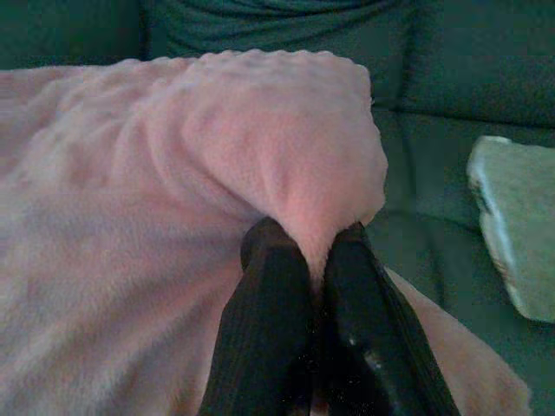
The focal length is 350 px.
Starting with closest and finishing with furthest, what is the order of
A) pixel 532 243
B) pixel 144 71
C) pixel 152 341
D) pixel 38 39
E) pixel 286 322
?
pixel 286 322
pixel 152 341
pixel 144 71
pixel 532 243
pixel 38 39

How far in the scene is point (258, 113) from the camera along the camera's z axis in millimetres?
97

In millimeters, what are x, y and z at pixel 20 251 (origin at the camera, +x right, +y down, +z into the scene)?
(-65, 11, 87)

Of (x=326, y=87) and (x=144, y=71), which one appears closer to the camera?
(x=326, y=87)

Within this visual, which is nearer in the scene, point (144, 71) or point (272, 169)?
point (272, 169)

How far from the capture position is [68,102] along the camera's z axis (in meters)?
0.150

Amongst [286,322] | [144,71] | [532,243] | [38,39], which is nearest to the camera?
[286,322]

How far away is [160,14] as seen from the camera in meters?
0.628

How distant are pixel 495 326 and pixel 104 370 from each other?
0.406 metres

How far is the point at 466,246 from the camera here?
43.4 cm

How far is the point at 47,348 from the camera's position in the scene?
0.243ft

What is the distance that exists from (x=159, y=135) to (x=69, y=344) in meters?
0.062

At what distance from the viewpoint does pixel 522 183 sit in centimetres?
43.6

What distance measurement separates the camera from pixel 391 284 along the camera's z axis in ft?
0.221

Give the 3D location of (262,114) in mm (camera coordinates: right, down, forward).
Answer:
(-4, -25, 96)

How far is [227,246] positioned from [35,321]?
0.047 m

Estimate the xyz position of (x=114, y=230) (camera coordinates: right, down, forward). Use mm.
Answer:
(-44, 7, 93)

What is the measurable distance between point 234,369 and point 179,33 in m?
0.688

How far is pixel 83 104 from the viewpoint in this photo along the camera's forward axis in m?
0.144

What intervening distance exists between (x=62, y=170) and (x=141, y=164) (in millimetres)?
25

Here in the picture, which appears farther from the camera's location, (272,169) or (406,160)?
(406,160)

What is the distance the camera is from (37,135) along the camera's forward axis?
0.439 feet

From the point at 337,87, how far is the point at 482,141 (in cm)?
46.1
